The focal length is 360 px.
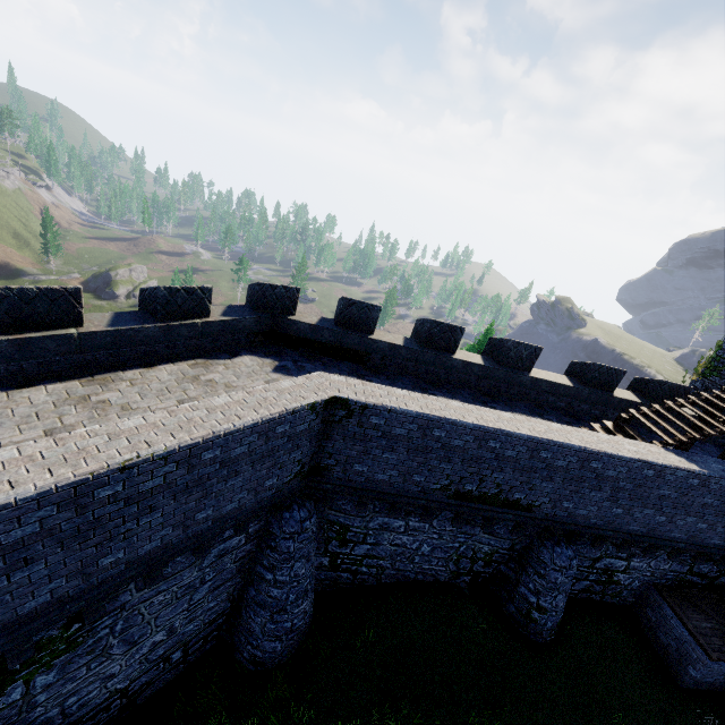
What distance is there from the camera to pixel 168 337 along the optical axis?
916 cm

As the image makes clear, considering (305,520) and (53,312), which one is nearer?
(53,312)

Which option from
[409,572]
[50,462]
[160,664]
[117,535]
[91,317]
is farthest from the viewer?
[409,572]

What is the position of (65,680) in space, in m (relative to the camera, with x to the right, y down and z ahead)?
(-5.80, 6.20, 7.07)

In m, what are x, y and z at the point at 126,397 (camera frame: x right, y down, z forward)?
(-5.10, 0.75, 7.82)

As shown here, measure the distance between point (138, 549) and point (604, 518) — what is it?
11.8 m

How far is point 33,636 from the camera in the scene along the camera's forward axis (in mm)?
5516

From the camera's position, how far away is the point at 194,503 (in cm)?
658

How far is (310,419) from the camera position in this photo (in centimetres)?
801

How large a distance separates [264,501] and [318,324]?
569cm

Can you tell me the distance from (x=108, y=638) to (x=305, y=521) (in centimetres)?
456

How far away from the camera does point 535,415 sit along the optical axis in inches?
499

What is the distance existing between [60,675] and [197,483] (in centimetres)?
483

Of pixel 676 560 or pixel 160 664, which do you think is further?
pixel 676 560

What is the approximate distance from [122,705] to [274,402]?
8.85 meters

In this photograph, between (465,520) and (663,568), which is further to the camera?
(663,568)

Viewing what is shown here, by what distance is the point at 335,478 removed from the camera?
936 centimetres

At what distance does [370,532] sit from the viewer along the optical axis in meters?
11.1

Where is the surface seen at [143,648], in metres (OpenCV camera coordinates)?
(-5.10, 6.65, 8.43)

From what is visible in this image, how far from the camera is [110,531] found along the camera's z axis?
5.53 metres

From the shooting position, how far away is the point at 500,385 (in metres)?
13.1

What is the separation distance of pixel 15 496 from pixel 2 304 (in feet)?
14.5

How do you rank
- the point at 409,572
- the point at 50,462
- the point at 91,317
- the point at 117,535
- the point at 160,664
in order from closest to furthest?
the point at 50,462 → the point at 117,535 → the point at 91,317 → the point at 160,664 → the point at 409,572
